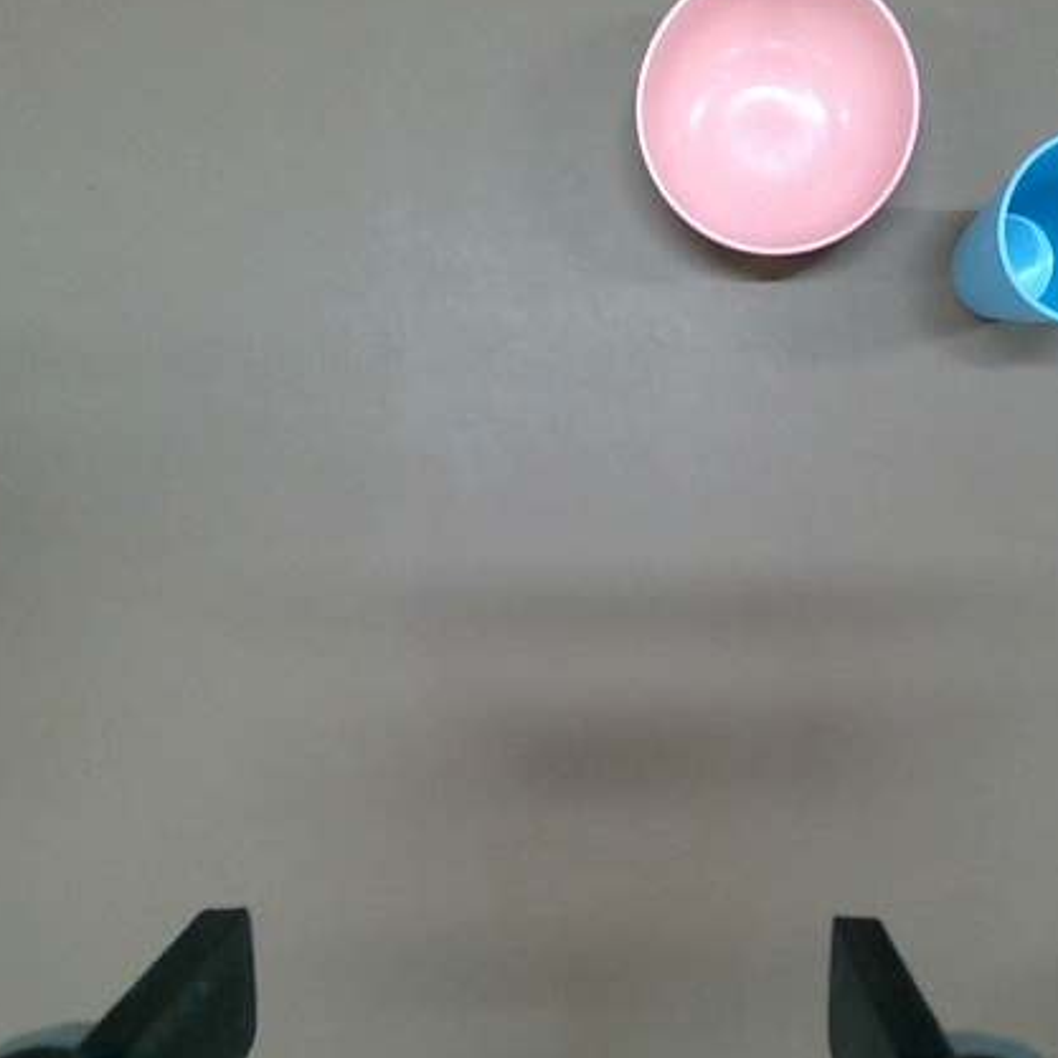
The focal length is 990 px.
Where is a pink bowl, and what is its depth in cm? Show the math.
Pixel: (775, 110)
Opposite edges: (635, 112), (922, 112)
Apparent span = 922 - 635 = 287 px
Real span ~ 13.7 cm
Distance from the camera = focal length * real span / apparent span = 990 * 13.7 / 287 = 47.3 cm
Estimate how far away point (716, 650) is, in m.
0.558
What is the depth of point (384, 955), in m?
0.587
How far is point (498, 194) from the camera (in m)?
0.523
